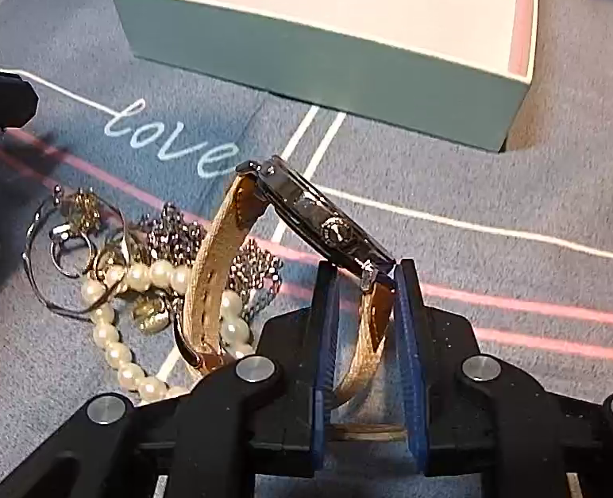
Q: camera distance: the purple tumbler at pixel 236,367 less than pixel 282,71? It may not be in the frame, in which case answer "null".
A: null
Q: Depth to the watch at pixel 314,224, please. Use cm. Roughly is fine. It may not be in the frame, in which case answer "null".
A: 12
Q: Camera-to-pixel 390,120 range, in cm? Roughly is fine.
A: 21
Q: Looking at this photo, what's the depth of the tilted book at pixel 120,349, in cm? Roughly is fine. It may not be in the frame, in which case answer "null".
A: null
